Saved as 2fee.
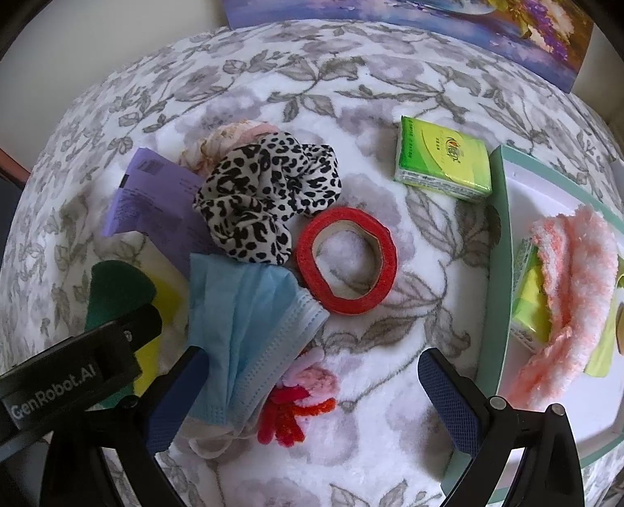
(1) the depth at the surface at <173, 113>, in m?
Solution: 0.205 m
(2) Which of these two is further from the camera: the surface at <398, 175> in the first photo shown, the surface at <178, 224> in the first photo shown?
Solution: the surface at <398, 175> in the first photo shown
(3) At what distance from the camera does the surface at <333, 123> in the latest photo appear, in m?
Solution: 0.174 m
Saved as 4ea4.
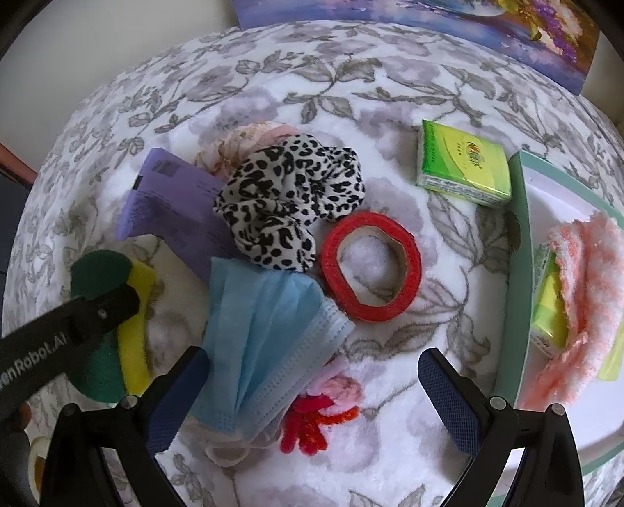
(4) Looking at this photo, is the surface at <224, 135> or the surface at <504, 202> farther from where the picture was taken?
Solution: the surface at <224, 135>
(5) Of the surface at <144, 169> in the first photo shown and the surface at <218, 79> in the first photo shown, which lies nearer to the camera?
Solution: the surface at <144, 169> in the first photo shown
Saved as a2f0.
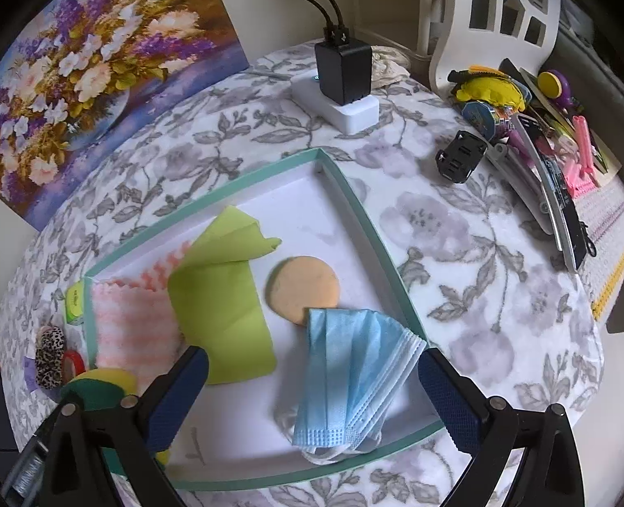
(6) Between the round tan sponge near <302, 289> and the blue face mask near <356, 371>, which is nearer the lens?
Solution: the blue face mask
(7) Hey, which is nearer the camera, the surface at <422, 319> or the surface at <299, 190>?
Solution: the surface at <422, 319>
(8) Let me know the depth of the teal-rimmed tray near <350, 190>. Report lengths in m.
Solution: 0.185 m
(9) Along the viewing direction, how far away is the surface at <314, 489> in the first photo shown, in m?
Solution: 0.103 m
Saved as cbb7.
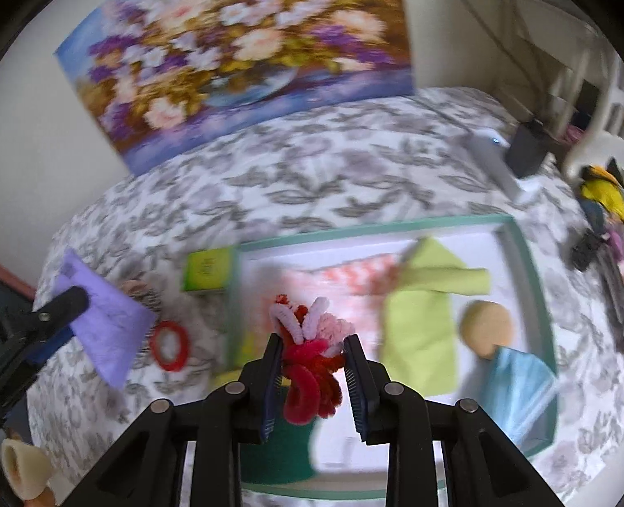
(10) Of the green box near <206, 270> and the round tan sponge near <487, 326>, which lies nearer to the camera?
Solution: the round tan sponge
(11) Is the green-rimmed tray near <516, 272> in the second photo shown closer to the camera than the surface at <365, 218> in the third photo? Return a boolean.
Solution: true
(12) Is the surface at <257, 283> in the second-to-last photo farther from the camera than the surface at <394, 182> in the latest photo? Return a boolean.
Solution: false
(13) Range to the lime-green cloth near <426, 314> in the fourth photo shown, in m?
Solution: 0.196 m
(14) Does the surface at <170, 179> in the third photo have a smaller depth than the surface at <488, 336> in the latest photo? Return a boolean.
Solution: false
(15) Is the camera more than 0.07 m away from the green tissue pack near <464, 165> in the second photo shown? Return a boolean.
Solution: true
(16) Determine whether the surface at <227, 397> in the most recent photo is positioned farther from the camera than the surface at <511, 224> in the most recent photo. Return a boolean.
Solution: false
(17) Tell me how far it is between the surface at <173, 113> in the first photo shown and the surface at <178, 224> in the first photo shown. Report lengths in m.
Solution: 0.175 m
